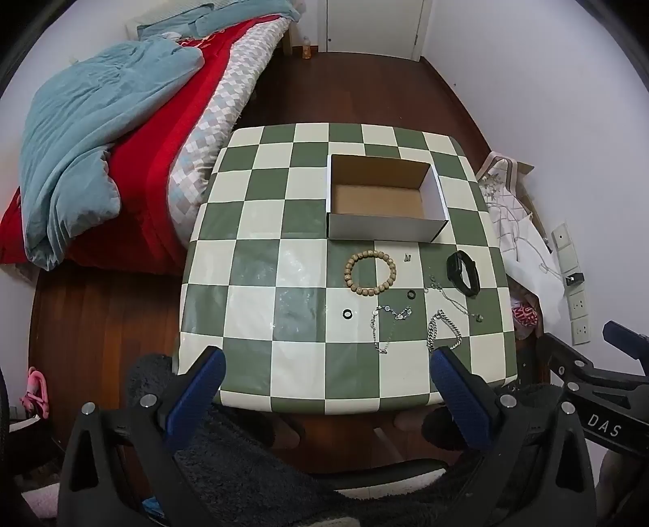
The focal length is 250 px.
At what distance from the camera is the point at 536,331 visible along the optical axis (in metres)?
0.623

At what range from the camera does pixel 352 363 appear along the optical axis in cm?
32.7

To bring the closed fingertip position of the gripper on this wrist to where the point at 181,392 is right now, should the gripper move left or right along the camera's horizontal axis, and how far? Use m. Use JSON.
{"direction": "left", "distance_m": 0.052}

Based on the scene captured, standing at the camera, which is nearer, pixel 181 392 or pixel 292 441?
pixel 181 392

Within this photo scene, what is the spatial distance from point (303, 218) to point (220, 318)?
20.8cm

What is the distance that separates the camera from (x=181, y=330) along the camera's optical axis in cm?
33.5

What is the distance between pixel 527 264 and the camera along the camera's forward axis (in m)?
0.615

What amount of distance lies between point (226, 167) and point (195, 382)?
48.0 centimetres

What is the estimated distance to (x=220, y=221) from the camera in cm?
40.3

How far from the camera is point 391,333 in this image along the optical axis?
34.1 cm

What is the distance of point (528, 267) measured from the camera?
1.991 ft

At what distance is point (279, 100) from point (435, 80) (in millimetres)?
1315

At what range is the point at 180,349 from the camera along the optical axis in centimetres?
32.4

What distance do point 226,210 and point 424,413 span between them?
2.272 feet

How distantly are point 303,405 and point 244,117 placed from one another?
1.459 metres

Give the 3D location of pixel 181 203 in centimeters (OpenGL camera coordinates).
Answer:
(-29.9, 14.6, -43.4)

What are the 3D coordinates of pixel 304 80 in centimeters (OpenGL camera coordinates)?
(-15.6, 136.1, -134.1)

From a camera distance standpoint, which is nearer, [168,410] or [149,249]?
[168,410]

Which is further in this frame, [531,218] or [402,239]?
[531,218]

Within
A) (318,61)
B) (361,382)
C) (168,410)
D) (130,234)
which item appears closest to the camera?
(168,410)

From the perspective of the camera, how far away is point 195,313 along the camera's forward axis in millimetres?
346

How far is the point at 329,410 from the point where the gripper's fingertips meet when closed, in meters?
0.233

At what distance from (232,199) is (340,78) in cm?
157.9

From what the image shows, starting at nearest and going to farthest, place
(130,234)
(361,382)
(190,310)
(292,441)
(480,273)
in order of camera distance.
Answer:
(361,382), (190,310), (480,273), (130,234), (292,441)

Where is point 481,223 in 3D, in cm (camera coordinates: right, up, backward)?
(30.2, 9.9, -41.1)

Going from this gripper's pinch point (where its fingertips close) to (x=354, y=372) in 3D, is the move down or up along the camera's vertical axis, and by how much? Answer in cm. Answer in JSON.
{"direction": "down", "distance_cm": 10.0}

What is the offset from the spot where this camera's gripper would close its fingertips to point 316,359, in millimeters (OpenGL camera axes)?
(-15, -82, -198)
